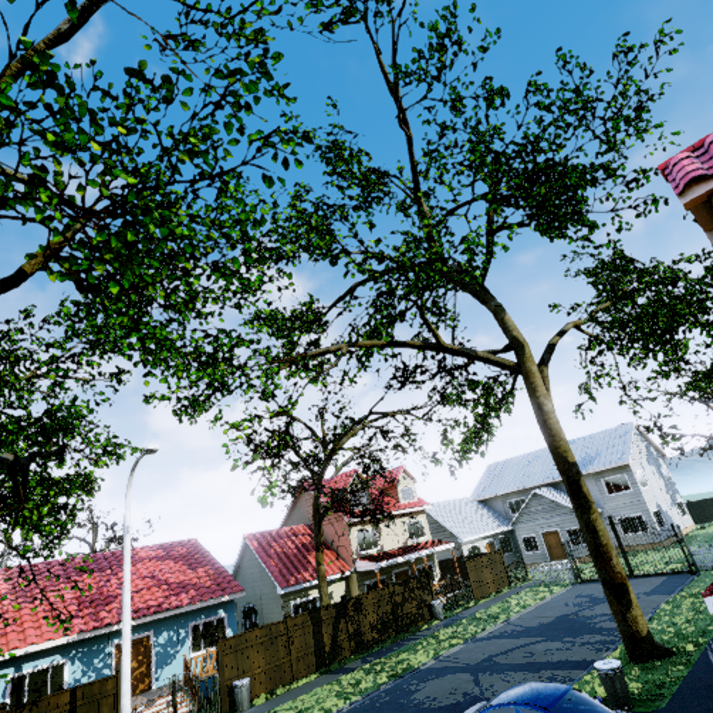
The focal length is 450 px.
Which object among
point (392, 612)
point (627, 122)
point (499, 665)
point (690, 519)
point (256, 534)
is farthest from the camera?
point (690, 519)

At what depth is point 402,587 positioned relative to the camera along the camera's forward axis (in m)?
26.1

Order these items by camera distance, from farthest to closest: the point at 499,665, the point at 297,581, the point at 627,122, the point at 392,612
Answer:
the point at 297,581, the point at 392,612, the point at 499,665, the point at 627,122

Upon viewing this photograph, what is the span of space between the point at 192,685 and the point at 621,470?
33110 millimetres

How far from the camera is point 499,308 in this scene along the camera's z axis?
60.5ft

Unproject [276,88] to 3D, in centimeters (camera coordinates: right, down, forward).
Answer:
(-128, -431, 714)

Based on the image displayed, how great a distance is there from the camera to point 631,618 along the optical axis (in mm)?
14351

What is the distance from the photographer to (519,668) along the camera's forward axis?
53.4 ft

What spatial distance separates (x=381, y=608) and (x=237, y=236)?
73.1ft

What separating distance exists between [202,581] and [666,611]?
2143 cm

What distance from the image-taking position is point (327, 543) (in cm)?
3125

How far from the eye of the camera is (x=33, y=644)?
18343 mm

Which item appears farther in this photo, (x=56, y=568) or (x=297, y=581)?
(x=297, y=581)

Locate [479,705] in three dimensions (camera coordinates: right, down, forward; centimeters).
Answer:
(291, 820, 1104)

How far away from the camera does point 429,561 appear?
111 feet

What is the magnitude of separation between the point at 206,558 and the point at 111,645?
6849 millimetres

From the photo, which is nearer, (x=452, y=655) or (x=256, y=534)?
(x=452, y=655)

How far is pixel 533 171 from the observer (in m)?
17.6

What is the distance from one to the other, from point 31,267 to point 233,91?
184 inches

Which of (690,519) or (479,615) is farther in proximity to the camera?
(690,519)

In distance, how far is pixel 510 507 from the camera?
43.1 m

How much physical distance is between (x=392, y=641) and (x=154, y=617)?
1157 cm

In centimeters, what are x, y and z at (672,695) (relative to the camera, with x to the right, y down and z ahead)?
(785, 837, 1156)
